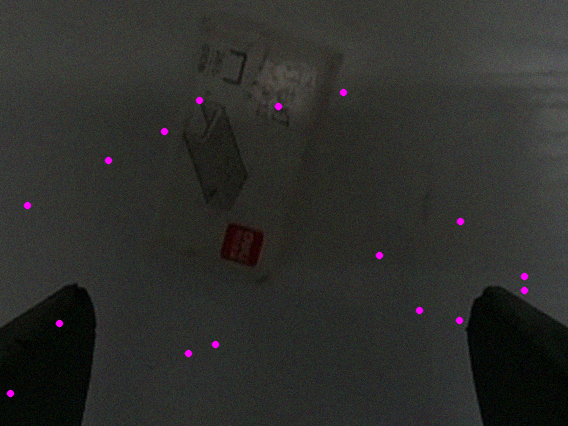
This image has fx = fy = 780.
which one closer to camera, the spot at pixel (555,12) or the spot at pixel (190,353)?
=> The spot at pixel (555,12) is closer.
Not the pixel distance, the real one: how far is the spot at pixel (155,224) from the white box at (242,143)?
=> 3 cm
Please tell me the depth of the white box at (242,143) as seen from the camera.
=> Depth: 17 cm.
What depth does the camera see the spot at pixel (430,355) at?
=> Its depth is about 19 cm.
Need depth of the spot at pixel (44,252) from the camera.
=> I'd estimate 20 cm.
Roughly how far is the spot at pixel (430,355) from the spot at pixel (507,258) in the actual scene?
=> 3 cm
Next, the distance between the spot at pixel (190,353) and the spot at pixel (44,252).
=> Around 4 cm, point to point.
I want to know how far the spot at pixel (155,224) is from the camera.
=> About 18 cm from the camera.
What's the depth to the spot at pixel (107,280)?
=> About 20 cm.
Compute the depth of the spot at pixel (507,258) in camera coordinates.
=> Roughly 18 cm.
